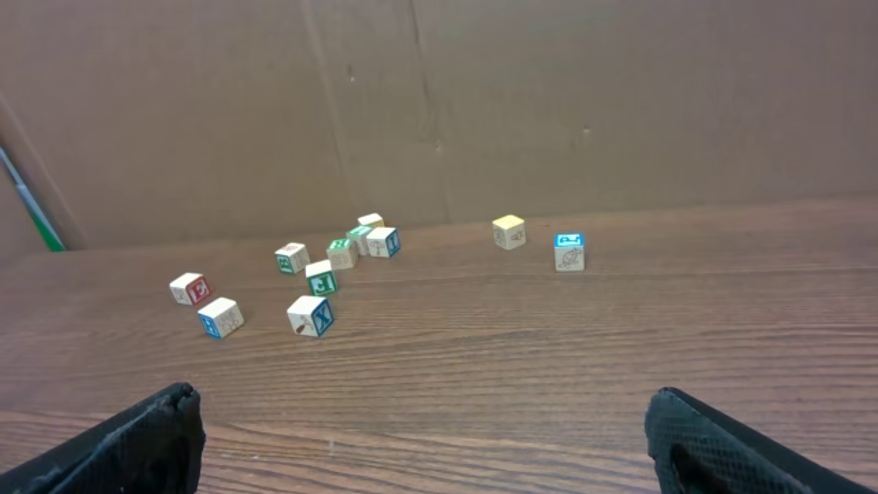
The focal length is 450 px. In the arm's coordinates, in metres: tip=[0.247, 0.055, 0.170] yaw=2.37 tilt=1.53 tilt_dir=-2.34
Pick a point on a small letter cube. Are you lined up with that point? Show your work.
Small letter cube: at (221, 316)
Going straight down, the gripper lands: below the picture
Error right in the picture ≈ -0.263 m
Error up in the picture ≈ 0.320 m
Picture right, in the arm's axes = (cos(yaw), sin(yaw)) = (cos(2.37), sin(2.37)) = (-0.717, 0.697)
Picture up, in the arm's axes = (-sin(yaw), cos(yaw)) = (-0.697, -0.717)
Move = error right × picture right + error up × picture up = -0.263 × (-0.717, 0.697) + 0.320 × (-0.697, -0.717) = (-0.034, -0.413) m
New position = tip + move = (0.247, 0.055) + (-0.034, -0.413) = (0.213, -0.358) m
Distance to move = √((-0.034)² + (-0.413)²) = 0.414 m
Lined up (within 0.02 m)? 0.414 ≥ 0.02, so no
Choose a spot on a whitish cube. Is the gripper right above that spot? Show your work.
Whitish cube: at (568, 240)
Going straight down, the gripper lands: below the picture
Error right in the picture ≈ 0.115 m
Error up in the picture ≈ 0.358 m
Picture right, in the arm's axes = (cos(yaw), sin(yaw)) = (cos(2.37), sin(2.37)) = (-0.717, 0.697)
Picture up, in the arm's axes = (-sin(yaw), cos(yaw)) = (-0.697, -0.717)
Move = error right × picture right + error up × picture up = 0.115 × (-0.717, 0.697) + 0.358 × (-0.697, -0.717) = (-0.332, -0.177) m
New position = tip + move = (0.247, 0.055) + (-0.332, -0.177) = (-0.085, -0.122) m
Distance to move = √((-0.332)² + (-0.177)²) = 0.376 m
Lined up (within 0.02 m)? 0.376 ≥ 0.02, so no
